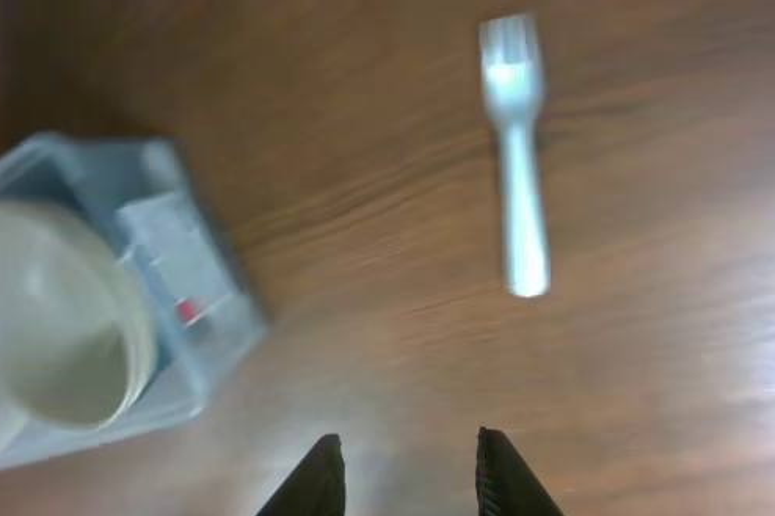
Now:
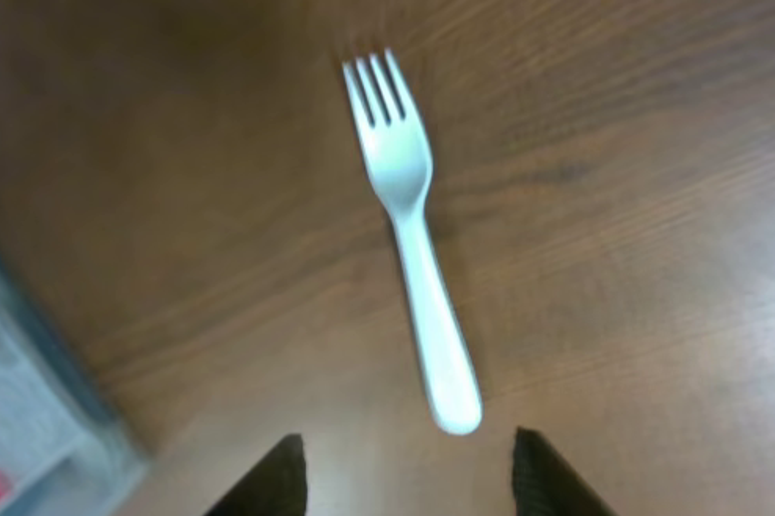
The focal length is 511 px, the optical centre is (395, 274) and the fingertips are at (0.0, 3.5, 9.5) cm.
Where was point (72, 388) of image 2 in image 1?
[224, 258]
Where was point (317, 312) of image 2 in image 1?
[430, 204]
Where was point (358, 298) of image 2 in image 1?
[465, 194]
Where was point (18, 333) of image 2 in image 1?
[193, 208]
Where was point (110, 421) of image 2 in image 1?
[243, 290]
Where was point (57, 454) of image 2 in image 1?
[218, 302]
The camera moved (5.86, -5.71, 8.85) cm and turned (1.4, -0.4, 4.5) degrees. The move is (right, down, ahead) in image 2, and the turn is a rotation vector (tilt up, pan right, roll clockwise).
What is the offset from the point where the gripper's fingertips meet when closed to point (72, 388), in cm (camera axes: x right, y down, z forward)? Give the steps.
Match in image 1: (224, 258)
Lens distortion: small
Corrected for the turn = (224, 258) rotated by (-1.4, 0.4, -4.5) degrees = (228, 284)
Shift in x = 228 - 72 = 156 px
Pixels from centre = 228 - 395 = -167 px
Depth = (focal length × move right - pixels from centre × move ahead) / shift = (511 × 5.86 - (-167) × 8.85) / 156 = (2994.46 - (-1477.95)) / 156 = 4472.41 / 156 = 28.7 cm
Right of the camera ≈ -18.3 cm
Down from the camera ≈ 6.5 cm
Offset = (right, down, depth) - fingertips = (-18.3, 6.5, 28.7) - (0.0, 3.5, 9.5) = (-18.3, 3.0, 19.2) cm
Between the fingers? no
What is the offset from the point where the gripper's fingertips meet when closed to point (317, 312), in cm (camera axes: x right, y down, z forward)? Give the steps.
Match in image 1: (430, 204)
Lens distortion: small
Corrected for the turn = (430, 204) rotated by (-1.4, 0.4, -4.5) degrees = (428, 214)
Shift in x = 428 - 317 = 111 px
Pixels from centre = 428 - 395 = 33 px
Depth = (focal length × move right - pixels from centre × move ahead) / shift = (511 × 5.86 - 33 × 8.85) / 111 = (2994.46 - 292.05) / 111 = 2702.41 / 111 = 24.3 cm
Right of the camera = (x - centre x) × depth / focal length = (317 - 395) × 24.3 / 511 = -3.7 cm
Down from the camera = (y - centre y) × depth / focal length = (312 - 274) × 24.3 / 511 = 1.8 cm
Offset = (right, down, depth) - fingertips = (-3.7, 1.8, 24.3) - (0.0, 3.5, 9.5) = (-3.7, -1.7, 14.8) cm
Between the fingers? no
